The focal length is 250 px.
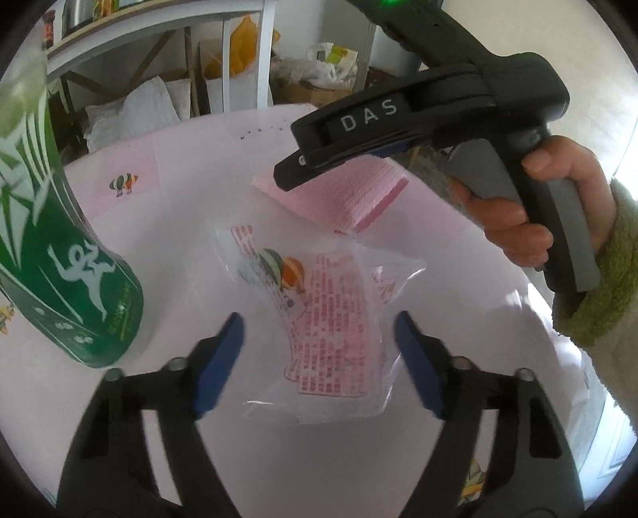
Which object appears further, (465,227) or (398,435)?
(465,227)

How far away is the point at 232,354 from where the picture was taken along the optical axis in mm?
91

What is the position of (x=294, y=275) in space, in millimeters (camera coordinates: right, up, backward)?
(-16, -13, -155)

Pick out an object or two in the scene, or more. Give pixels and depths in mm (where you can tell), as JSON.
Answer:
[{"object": "pink table", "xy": [180, 166], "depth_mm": 217}, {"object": "green-labelled plastic bottle", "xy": [71, 271]}, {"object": "crumpled clear plastic bag", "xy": [330, 318]}]

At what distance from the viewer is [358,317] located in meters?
0.141

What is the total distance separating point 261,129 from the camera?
279mm

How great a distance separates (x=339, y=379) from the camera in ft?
0.385

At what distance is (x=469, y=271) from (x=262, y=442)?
189 mm

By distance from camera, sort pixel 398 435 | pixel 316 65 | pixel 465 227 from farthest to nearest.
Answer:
1. pixel 316 65
2. pixel 465 227
3. pixel 398 435

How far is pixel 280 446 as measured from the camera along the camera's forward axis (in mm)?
91

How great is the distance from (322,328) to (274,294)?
35 millimetres

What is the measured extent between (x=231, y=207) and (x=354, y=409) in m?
0.168

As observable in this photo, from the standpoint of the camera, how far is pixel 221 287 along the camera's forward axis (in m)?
0.143

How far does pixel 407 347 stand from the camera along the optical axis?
0.299 feet

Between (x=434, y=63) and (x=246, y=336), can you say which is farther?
(x=246, y=336)

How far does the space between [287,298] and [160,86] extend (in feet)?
3.795

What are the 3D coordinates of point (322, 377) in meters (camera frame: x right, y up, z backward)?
(0.001, -0.065, -0.117)

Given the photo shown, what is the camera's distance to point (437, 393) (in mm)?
61
